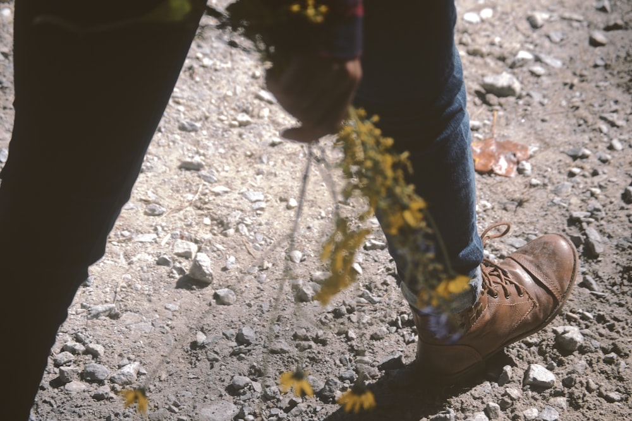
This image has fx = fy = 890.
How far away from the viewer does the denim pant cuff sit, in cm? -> 108.2
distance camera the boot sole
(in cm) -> 119.2
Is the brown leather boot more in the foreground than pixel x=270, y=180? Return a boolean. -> true
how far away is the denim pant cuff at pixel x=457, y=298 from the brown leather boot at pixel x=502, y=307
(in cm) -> 11.2
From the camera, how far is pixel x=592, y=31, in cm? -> 174.8
